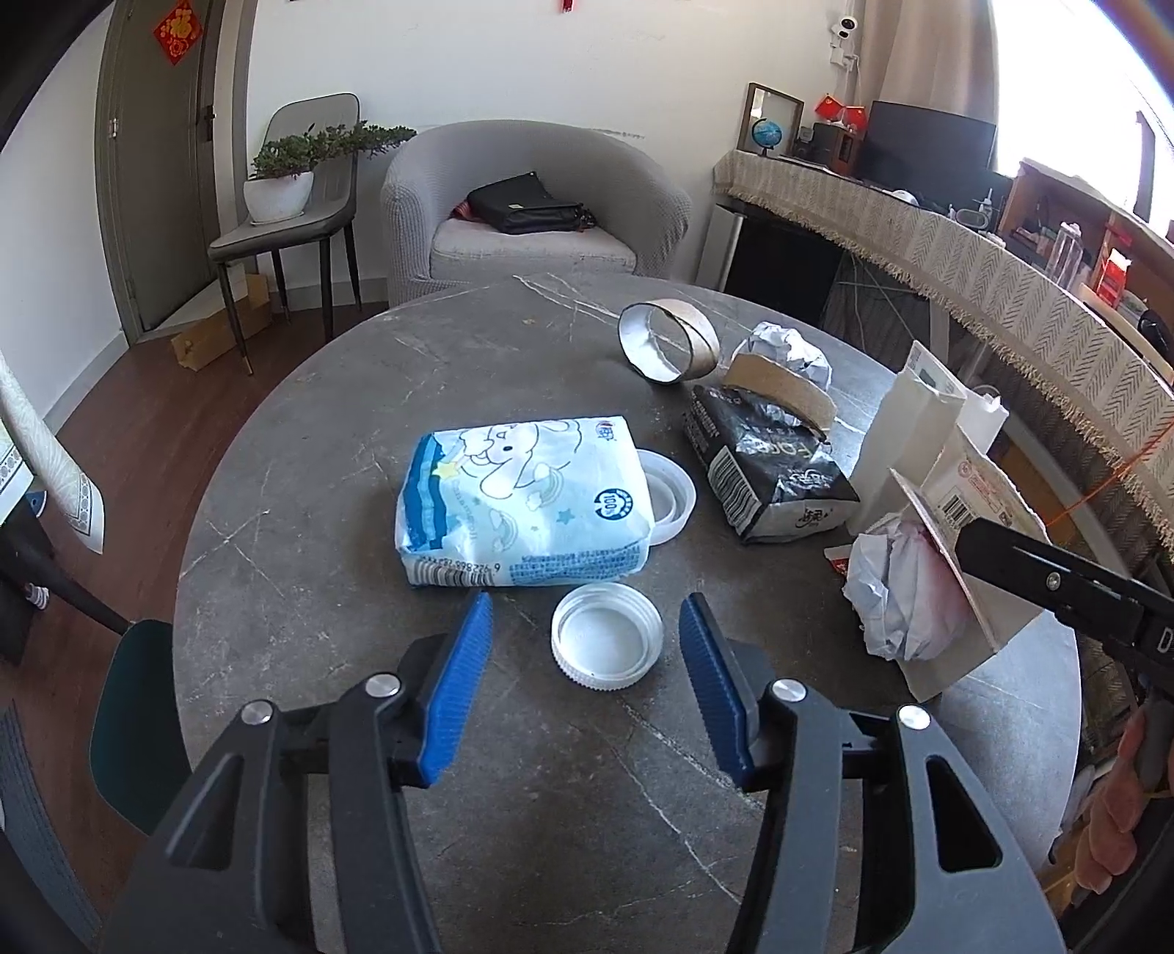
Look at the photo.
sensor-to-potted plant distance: 0.826 m
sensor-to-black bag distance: 0.153 m
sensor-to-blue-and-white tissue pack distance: 0.128 m
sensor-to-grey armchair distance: 0.907 m
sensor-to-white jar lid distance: 0.124 m
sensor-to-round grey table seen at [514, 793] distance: 0.092 m
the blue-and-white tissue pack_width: 0.076 m
